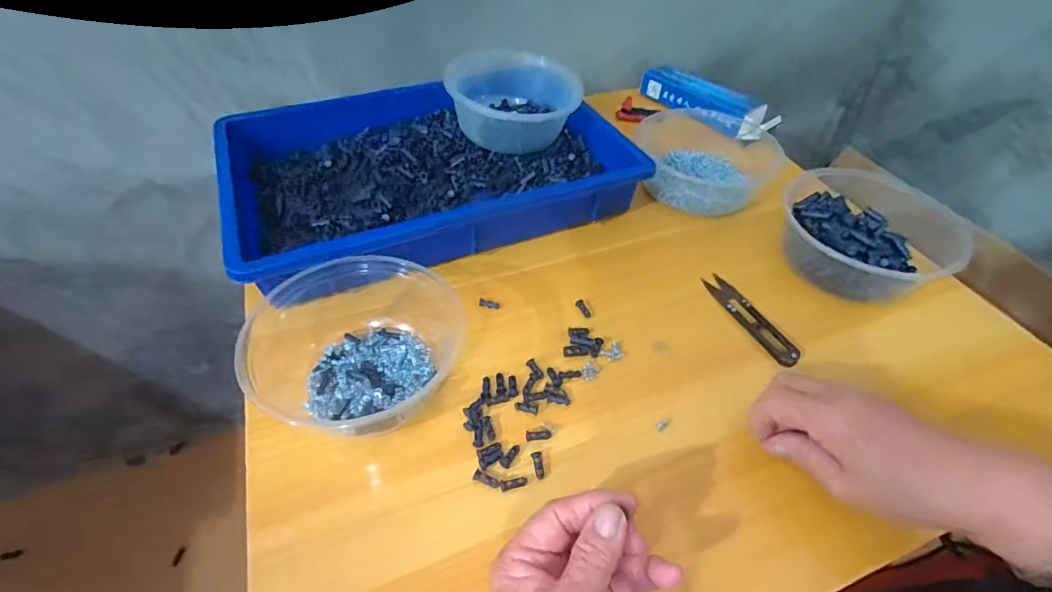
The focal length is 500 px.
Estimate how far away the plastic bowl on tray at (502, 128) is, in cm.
54.4
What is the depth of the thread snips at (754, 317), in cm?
40.9
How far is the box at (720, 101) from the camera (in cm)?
63.6
